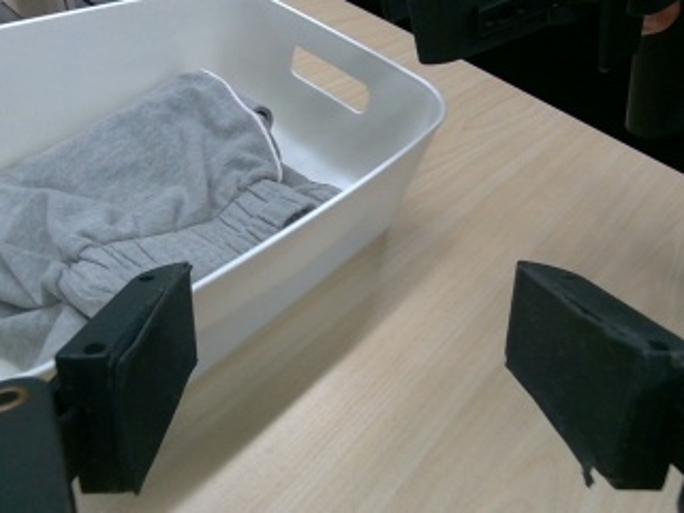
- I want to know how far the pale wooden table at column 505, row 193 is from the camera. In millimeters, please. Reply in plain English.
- Close to 380 mm.
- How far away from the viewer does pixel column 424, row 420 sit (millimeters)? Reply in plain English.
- That's 239 mm.
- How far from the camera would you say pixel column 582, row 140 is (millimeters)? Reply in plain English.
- Estimated at 458 mm.
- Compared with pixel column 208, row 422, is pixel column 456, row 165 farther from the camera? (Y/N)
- Y
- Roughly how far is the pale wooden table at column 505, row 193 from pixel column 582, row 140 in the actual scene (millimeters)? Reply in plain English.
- About 141 mm apart.
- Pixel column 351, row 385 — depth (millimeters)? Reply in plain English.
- Looks like 242 mm.
